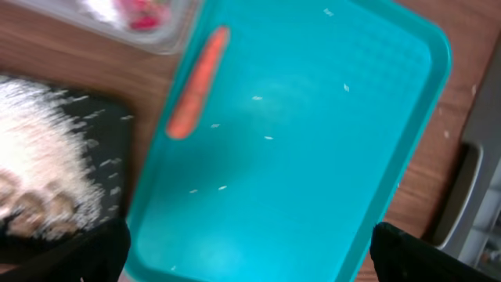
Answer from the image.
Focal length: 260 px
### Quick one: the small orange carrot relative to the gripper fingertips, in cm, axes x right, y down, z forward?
-6.8, -5.4, 16.6

